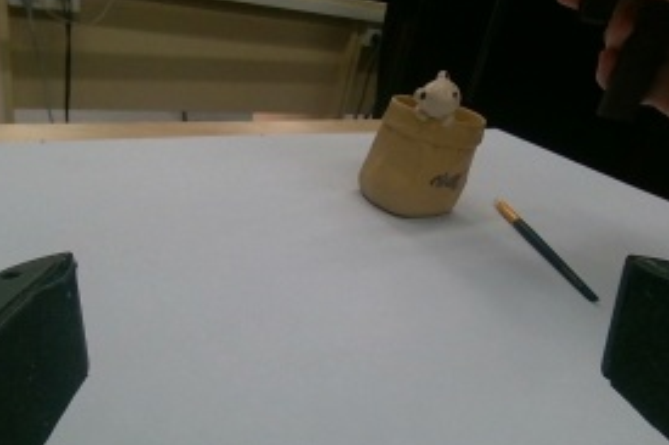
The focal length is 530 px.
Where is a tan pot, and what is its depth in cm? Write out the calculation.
Location: (412, 176)
Edges: (397, 215), (435, 120)
Size in pixels = sqrt((435 - 397)**2 + (215 - 120)**2) = 102 px
Physical size ~ 7.3 cm
Depth = focal length * physical size / size in pixels = 530 * 7.3 / 102 = 37.9 cm
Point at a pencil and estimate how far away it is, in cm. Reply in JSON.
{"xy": [507, 210], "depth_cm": 44.6}
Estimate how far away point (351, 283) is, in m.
0.309
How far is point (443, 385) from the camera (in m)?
0.247
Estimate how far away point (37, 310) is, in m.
0.077
